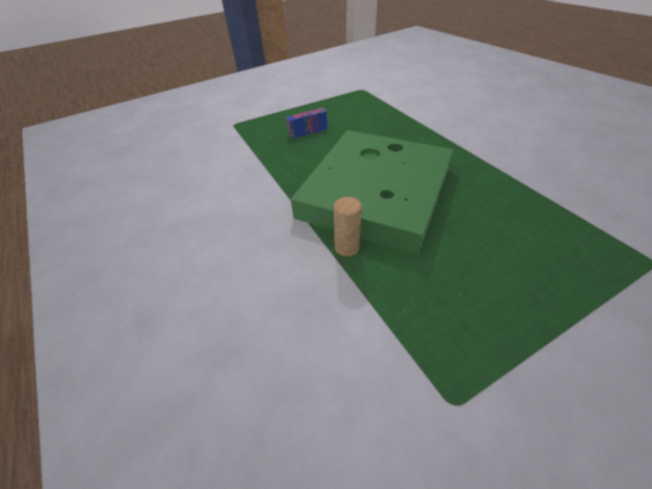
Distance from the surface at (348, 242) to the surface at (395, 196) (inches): 3.6
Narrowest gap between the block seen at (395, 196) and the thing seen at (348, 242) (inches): 0.3
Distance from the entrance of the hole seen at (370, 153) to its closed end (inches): 0.3
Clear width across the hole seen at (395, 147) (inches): 0.9
